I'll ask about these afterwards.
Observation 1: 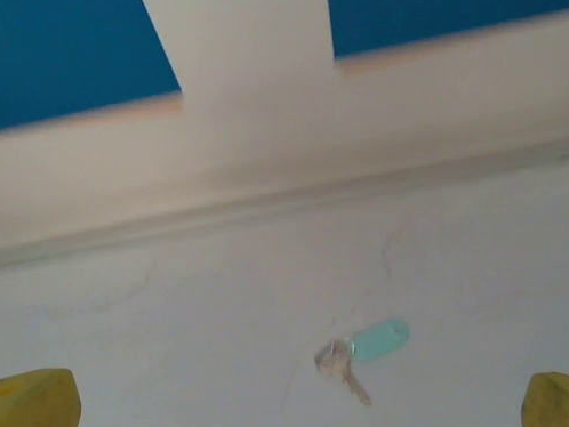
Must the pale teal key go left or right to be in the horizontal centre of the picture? left
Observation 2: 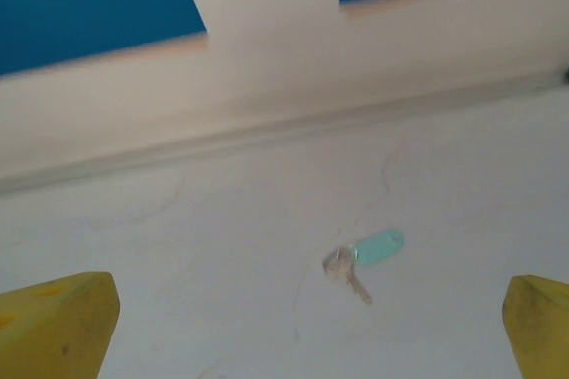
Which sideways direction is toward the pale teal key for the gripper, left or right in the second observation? right
